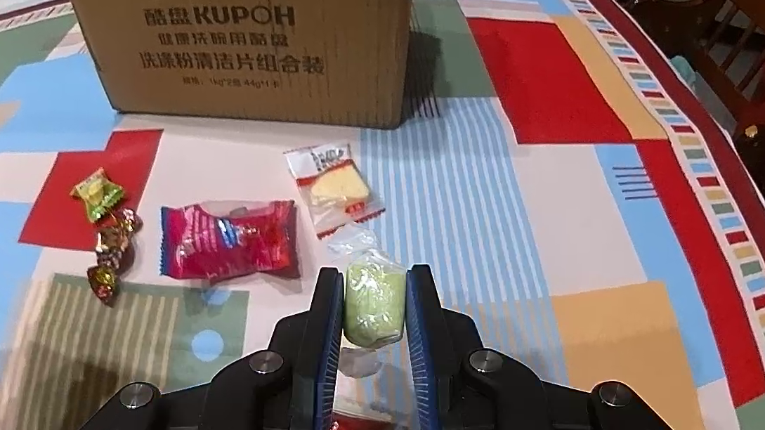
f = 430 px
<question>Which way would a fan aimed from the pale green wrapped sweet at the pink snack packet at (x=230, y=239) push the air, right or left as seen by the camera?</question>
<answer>left</answer>
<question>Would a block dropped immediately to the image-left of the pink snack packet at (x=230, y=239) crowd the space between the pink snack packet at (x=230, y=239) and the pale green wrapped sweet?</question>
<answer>no</answer>
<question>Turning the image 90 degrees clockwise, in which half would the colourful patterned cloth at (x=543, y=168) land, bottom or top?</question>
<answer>bottom</answer>
